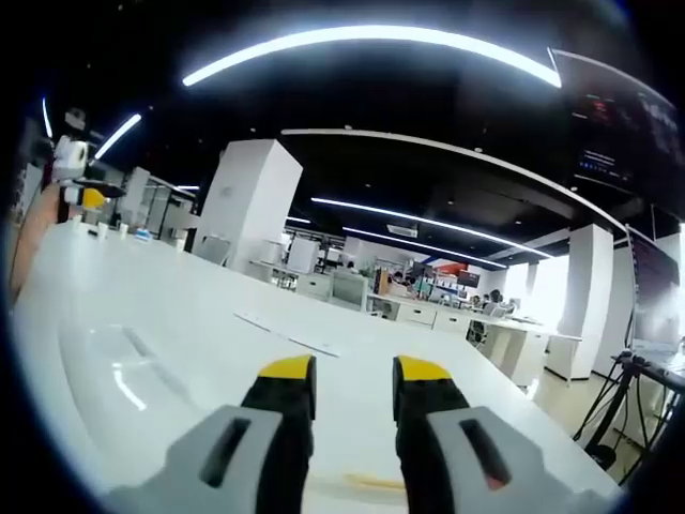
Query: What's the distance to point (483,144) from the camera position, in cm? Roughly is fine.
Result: 221 cm
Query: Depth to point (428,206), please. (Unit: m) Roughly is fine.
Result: 4.23 m
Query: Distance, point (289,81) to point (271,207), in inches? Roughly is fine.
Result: 76 in
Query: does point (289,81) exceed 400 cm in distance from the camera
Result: No
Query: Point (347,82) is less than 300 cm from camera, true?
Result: Yes
